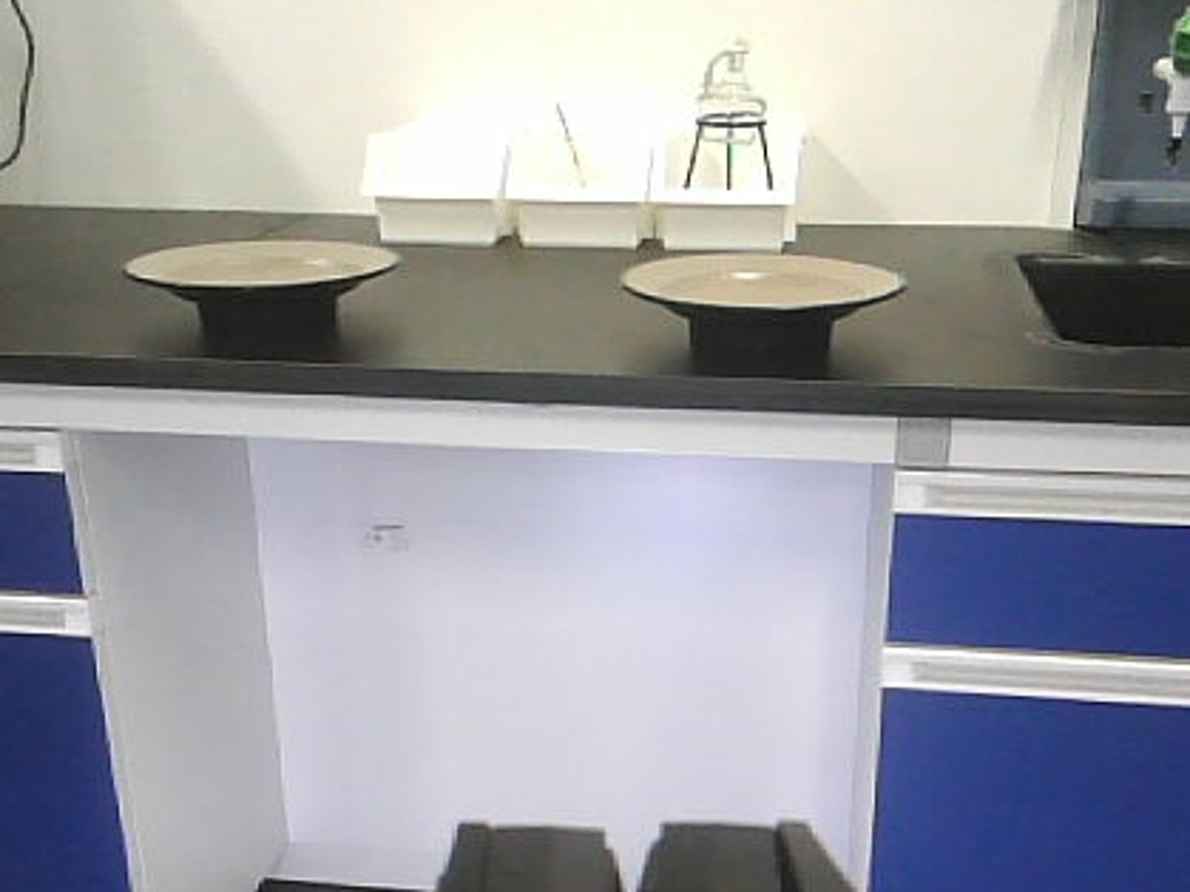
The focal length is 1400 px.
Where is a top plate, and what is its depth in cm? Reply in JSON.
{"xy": [259, 259], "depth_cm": 124.5}
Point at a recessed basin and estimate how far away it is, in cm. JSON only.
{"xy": [1137, 302], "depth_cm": 147.5}
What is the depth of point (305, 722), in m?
1.635
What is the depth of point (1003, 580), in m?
1.069
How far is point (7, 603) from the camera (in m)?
1.210
